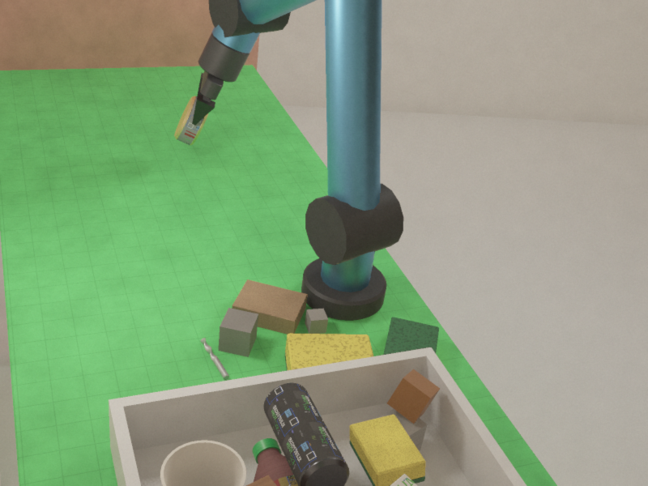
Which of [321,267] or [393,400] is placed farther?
[321,267]

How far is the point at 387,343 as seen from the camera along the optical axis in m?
1.099

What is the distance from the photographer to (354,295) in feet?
3.847

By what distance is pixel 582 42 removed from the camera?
12.743 feet

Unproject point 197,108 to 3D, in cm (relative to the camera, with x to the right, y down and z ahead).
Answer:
(-21.7, -22.9, 139.0)

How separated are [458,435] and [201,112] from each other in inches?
28.68

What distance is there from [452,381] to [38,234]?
27.08 inches

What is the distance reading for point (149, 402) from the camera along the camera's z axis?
2.941 ft

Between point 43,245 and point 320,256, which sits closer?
point 320,256

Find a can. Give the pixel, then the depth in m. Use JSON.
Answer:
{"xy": [304, 437], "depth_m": 0.831}

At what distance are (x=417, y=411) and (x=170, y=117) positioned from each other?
0.952m

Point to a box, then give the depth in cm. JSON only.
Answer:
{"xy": [272, 305], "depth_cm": 114.2}

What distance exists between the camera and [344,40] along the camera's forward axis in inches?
40.25

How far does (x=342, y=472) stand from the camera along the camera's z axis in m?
0.813

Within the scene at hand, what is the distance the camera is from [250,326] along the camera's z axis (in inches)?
42.33

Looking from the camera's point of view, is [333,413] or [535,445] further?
[535,445]

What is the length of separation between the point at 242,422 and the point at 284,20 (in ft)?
2.357

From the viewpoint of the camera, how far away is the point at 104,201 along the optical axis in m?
1.370

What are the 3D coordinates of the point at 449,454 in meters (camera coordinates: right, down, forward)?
(0.151, 0.255, 0.981)
